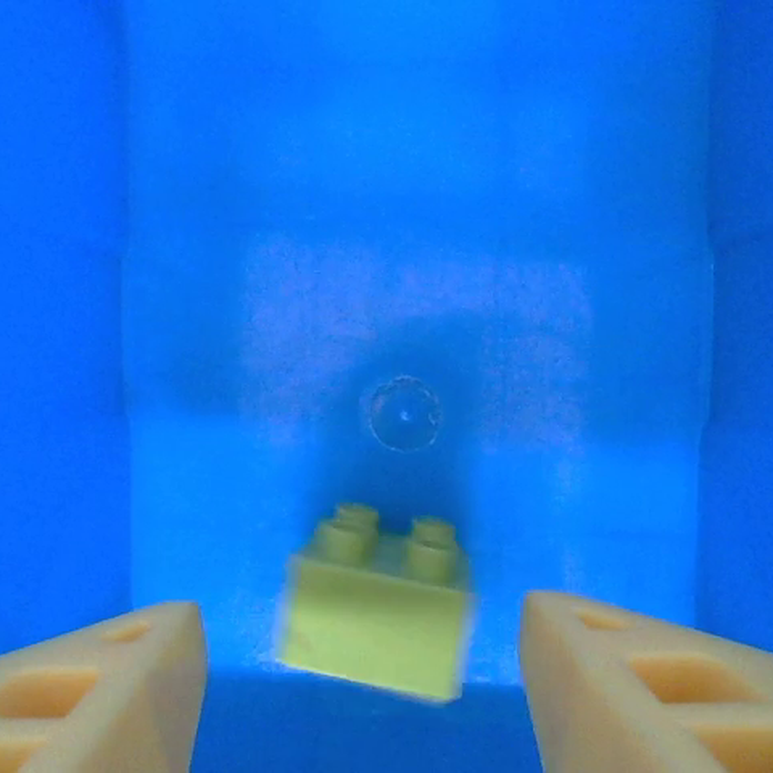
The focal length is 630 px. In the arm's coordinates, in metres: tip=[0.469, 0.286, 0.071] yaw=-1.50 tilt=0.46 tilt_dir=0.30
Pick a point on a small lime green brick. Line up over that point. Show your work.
Small lime green brick: at (379, 603)
Spot straight below the gripper: (370, 596)
Error right in the image ≈ 0.001 m
Error up in the image ≈ -0.001 m
Image right, in the arm's axes = (cos(yaw), sin(yaw)) = (cos(-1.50), sin(-1.50)) = (0.071, -0.997)
Image up, in the arm's axes = (-sin(yaw), cos(yaw)) = (0.997, 0.071)
Move = error right × image right + error up × image up = 0.001 × (0.071, -0.997) + (-0.001) × (0.997, 0.071) = (-0.001, -0.001) m
New position = tip + move = (0.469, 0.286) + (-0.001, -0.001) = (0.468, 0.285) m
Distance to move = √((-0.001)² + (-0.001)²) = 0.001 m
Lined up before the move (within 0.02 m)? 0.001 < 0.02, so yes
